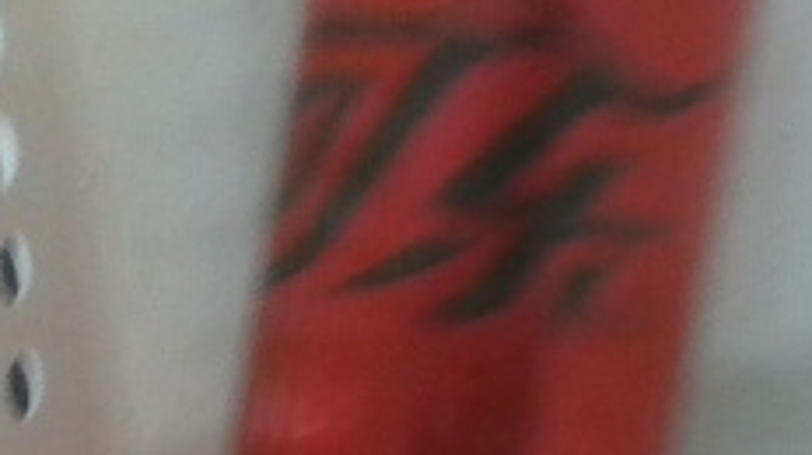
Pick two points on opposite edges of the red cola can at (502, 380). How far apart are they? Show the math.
Real span ≈ 4.9 cm
Endpoints: (258, 338), (672, 409)
Apparent span = sqrt((672 - 258)^2 + (409 - 338)^2) = 420 px
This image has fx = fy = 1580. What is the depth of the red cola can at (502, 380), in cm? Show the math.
Distance from the camera = focal length * real span / apparent span = 1580 * 4.9 / 420 = 18.4 cm
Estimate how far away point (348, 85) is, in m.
0.18
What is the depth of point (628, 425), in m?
0.18
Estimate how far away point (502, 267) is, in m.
0.18
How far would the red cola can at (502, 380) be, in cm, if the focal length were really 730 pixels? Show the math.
Distance from the camera = focal length * real span / apparent span = 730 * 4.9 / 420 = 8.5 cm
